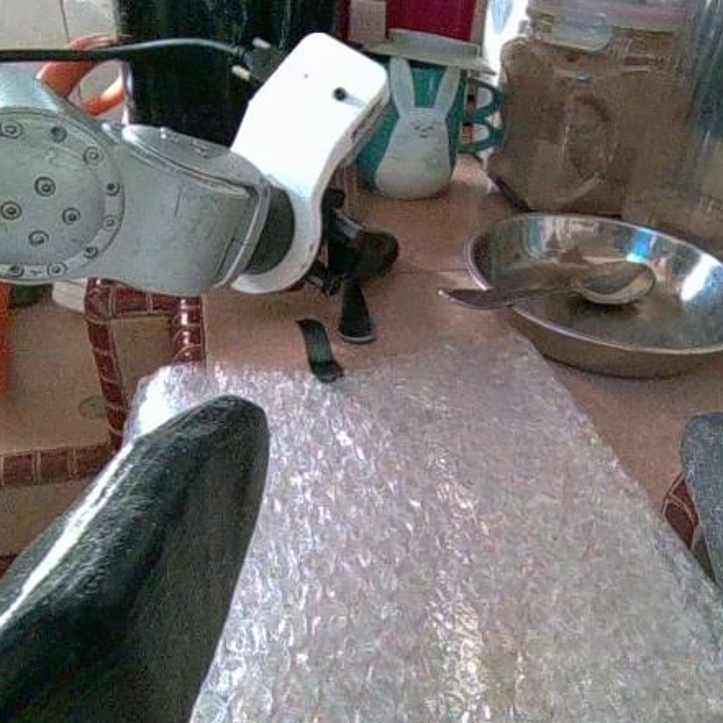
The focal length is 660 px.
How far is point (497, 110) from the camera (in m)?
0.51
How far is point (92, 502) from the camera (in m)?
0.07
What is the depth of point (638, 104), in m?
0.44
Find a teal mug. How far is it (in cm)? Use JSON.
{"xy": [407, 163], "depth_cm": 48.7}
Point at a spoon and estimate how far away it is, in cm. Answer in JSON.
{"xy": [617, 282], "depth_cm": 39.3}
